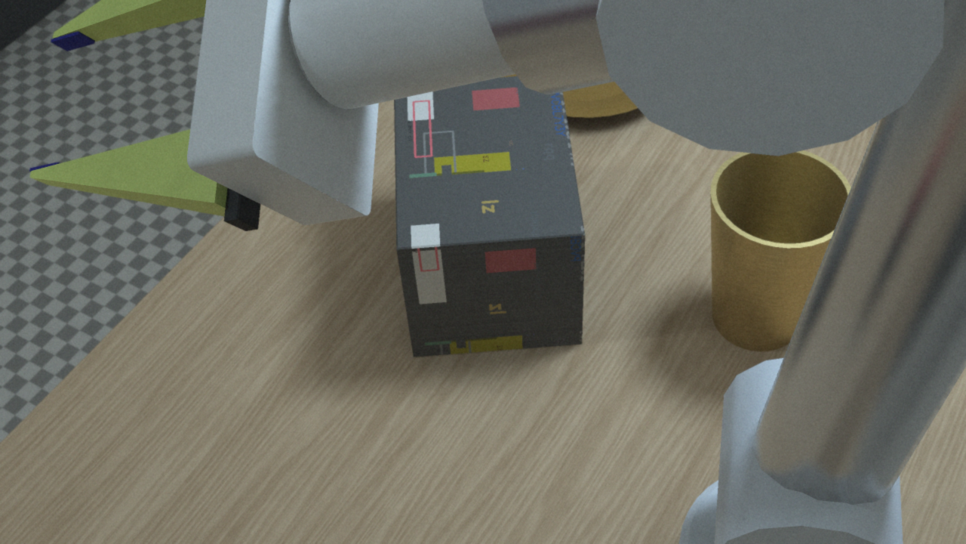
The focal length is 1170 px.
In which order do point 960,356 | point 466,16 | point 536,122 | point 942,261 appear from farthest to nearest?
point 536,122 > point 960,356 > point 942,261 > point 466,16

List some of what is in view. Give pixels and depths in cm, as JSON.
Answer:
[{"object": "cup", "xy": [758, 268], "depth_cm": 63.2}]

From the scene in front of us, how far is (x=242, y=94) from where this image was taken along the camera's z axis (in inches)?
13.28

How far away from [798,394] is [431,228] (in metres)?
0.252

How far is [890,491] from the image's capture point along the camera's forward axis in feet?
1.625

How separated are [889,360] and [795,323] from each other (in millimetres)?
281

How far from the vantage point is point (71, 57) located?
2073 mm

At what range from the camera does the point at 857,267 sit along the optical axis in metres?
0.389

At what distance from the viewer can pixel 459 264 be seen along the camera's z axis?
64.5 centimetres

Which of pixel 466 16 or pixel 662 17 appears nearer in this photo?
pixel 662 17

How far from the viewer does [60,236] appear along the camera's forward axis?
5.881 feet

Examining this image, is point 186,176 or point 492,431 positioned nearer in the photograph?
point 186,176

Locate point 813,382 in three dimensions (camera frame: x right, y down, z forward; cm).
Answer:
(12.3, 4.1, 43.8)

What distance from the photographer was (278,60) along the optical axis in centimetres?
34.4

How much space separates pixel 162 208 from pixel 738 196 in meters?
1.316

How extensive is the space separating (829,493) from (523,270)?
23.2cm

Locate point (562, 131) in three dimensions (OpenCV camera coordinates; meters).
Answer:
(0.047, -0.082, 0.685)

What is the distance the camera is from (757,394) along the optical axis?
526 mm
